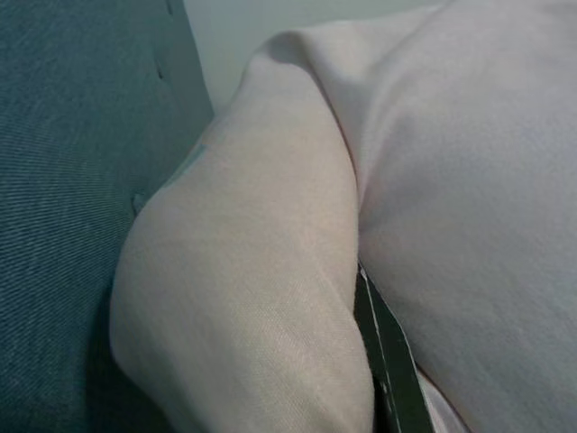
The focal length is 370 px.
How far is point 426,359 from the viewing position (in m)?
0.077

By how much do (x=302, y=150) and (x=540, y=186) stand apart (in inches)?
2.21

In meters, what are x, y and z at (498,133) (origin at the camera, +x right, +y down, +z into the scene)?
(0.054, -0.022, 0.095)

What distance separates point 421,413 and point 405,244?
3.9cm

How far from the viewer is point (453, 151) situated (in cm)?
9.6

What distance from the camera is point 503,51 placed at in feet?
0.406

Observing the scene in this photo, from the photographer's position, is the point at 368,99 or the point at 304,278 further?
the point at 368,99

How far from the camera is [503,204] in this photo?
8.4cm

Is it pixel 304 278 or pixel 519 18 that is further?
pixel 519 18

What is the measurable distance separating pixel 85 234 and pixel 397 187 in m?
0.186

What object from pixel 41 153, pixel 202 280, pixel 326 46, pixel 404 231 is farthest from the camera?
pixel 41 153

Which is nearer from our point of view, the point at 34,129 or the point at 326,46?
the point at 326,46

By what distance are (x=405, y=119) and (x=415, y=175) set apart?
0.065ft

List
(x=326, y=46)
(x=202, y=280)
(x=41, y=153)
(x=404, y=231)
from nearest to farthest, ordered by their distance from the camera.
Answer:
(x=202, y=280), (x=404, y=231), (x=326, y=46), (x=41, y=153)

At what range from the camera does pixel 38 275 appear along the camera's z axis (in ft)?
0.552

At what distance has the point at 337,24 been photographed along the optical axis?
14.6 cm

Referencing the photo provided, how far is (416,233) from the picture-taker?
0.091 metres

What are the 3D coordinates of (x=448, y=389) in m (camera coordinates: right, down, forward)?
(0.032, 0.035, 0.074)

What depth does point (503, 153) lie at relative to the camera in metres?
0.091

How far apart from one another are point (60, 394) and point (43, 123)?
14.1 cm

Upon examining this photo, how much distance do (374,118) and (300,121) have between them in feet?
0.072

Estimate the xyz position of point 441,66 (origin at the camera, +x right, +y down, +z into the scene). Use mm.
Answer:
(49, -48, 117)

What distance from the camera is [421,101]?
10.9cm
